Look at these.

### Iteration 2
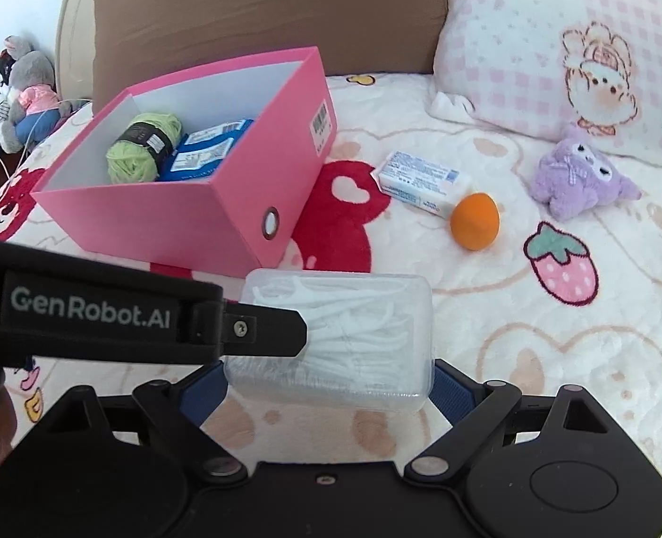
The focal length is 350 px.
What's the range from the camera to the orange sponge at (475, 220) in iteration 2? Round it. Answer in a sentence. The distance from the camera to the orange sponge at (475, 220) in iteration 2 is 0.25 meters.
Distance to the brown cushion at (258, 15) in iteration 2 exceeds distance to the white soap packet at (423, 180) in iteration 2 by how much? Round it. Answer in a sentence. The camera's distance to the brown cushion at (258, 15) in iteration 2 is greater than its distance to the white soap packet at (423, 180) in iteration 2 by 0.08 meters.

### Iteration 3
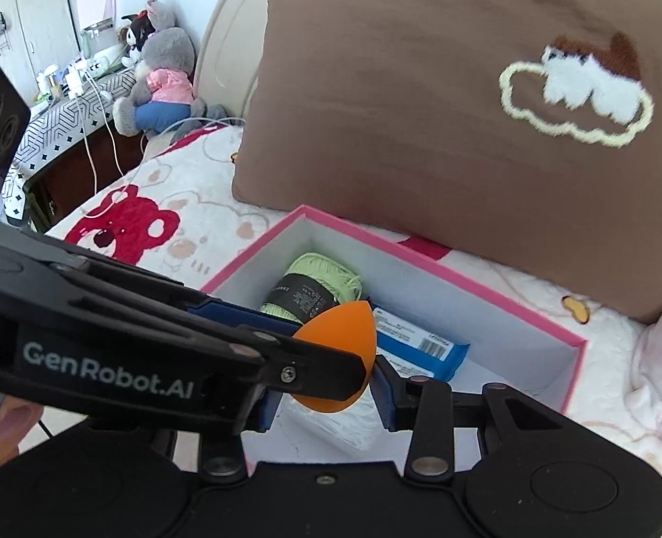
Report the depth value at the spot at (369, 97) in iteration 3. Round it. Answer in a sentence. From the lens, the spot at (369, 97) in iteration 3 is about 0.36 meters away.
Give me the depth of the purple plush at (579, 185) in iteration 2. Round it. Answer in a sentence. Measured from the camera, the purple plush at (579, 185) in iteration 2 is 0.24 meters away.
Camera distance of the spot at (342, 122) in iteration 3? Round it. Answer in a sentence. The depth of the spot at (342, 122) in iteration 3 is 0.38 meters.
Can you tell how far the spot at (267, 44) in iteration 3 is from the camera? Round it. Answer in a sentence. Seen from the camera, the spot at (267, 44) in iteration 3 lies at a depth of 0.44 meters.
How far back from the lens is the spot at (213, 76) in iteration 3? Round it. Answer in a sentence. The spot at (213, 76) in iteration 3 lies at roughly 0.80 meters from the camera.
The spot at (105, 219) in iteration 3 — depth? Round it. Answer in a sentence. The spot at (105, 219) in iteration 3 has a depth from the camera of 0.53 meters.
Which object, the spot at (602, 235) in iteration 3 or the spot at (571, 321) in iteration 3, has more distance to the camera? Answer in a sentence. Comparing the spot at (571, 321) in iteration 3 and the spot at (602, 235) in iteration 3, the more distant object is the spot at (571, 321) in iteration 3.
